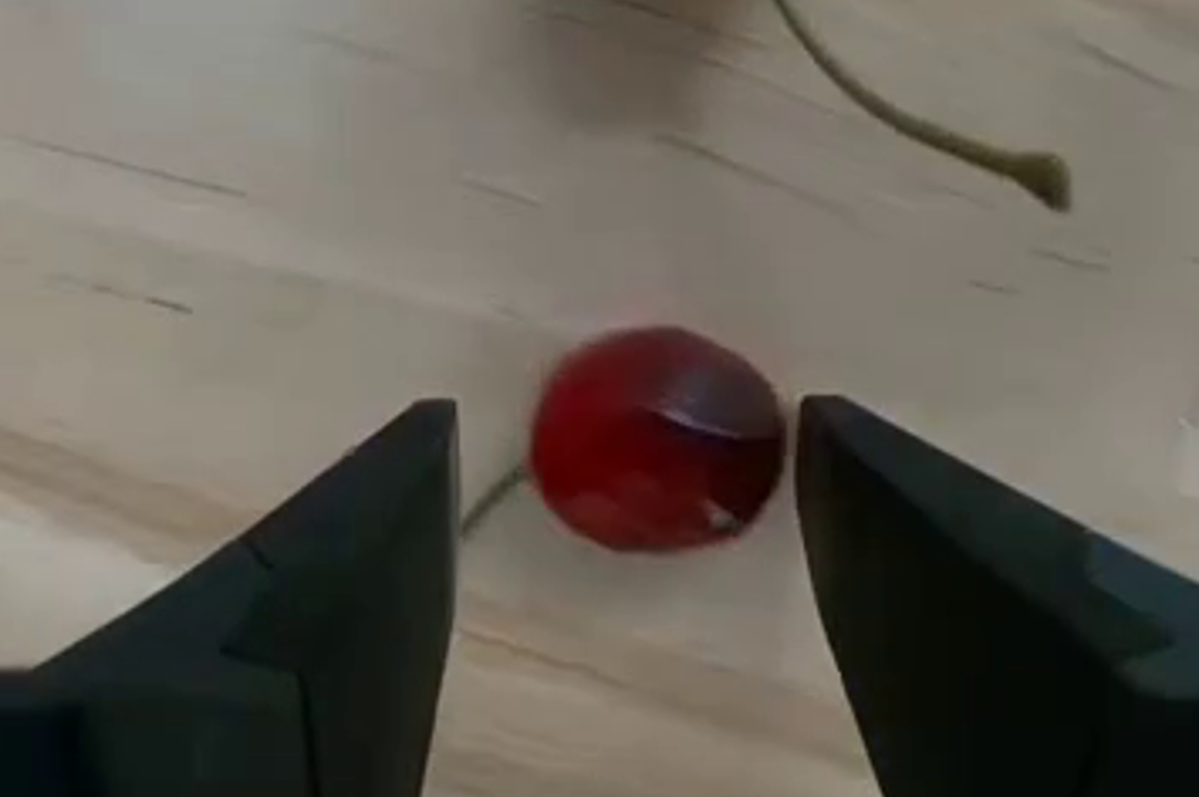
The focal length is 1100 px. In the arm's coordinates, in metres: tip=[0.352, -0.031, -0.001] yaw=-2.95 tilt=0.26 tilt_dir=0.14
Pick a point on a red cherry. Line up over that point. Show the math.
Red cherry: at (660, 440)
Where the gripper would land: (644, 442)
Offset right in the image ≈ 0.003 m
Offset up in the image ≈ 0.005 m
Image right, in the arm's axes = (cos(yaw), sin(yaw)) = (cos(-2.95), sin(-2.95)) = (-0.982, -0.190)
Image up, in the arm's axes = (-sin(yaw), cos(yaw)) = (0.190, -0.982)
Move = offset right × image right + offset up × image up = 0.003 × (-0.982, -0.190) + 0.005 × (0.190, -0.982) = (-0.002, -0.005) m
Target = tip + move = (0.352, -0.031) + (-0.002, -0.005) = (0.350, -0.036) m
Distance to move = √((-0.002)² + (-0.005)²) = 0.005 m
Lined up before the move (within 0.02 m)? 0.005 < 0.02, so yes
